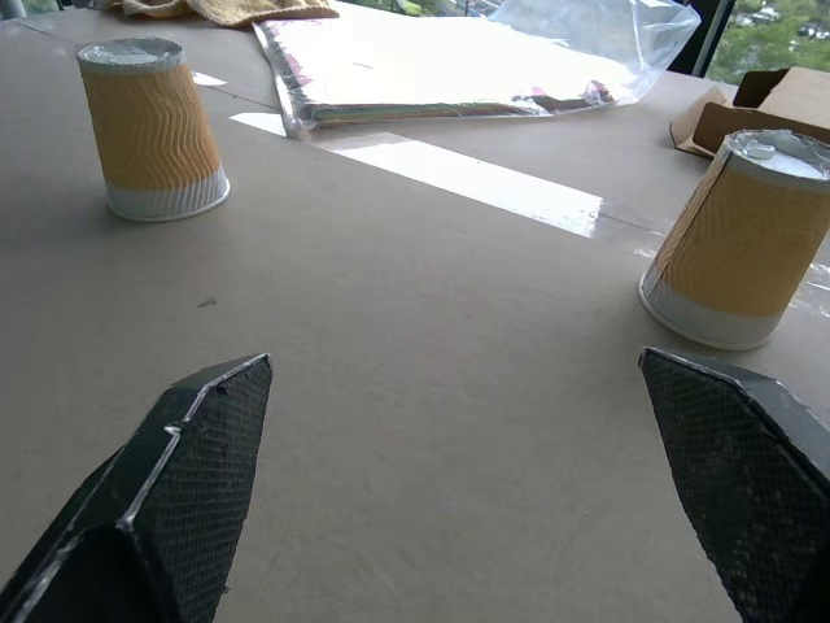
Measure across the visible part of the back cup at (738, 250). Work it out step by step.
True size ≈ 10.2 cm
Edges: (687, 339), (806, 136)
Size in pixels = √((806 - 687)² + (339 - 136)²) = 235 px
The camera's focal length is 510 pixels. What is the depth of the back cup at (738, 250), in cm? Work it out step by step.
Distance = focal length · true size / size in pixels = 510 · 10.2 / 235 = 22.1 cm
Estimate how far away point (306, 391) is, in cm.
21.1
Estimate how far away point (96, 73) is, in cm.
25.2
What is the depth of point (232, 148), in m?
0.376
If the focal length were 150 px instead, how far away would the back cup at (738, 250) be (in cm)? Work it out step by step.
Distance = focal length · true size / size in pixels = 150 · 10.2 / 235 = 6.5 cm
